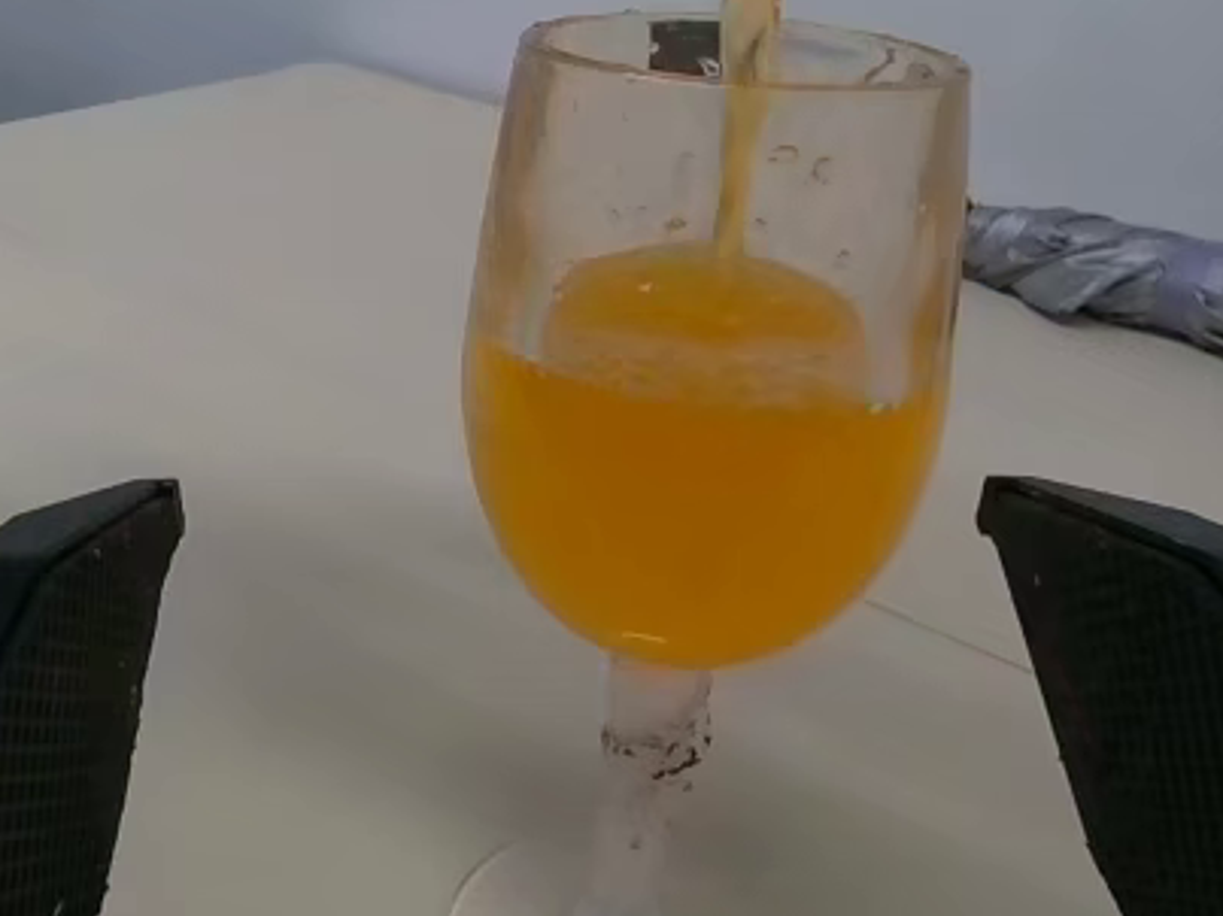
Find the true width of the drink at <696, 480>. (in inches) 2.4 inches.
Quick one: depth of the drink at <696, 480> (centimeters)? 15.4 centimeters.
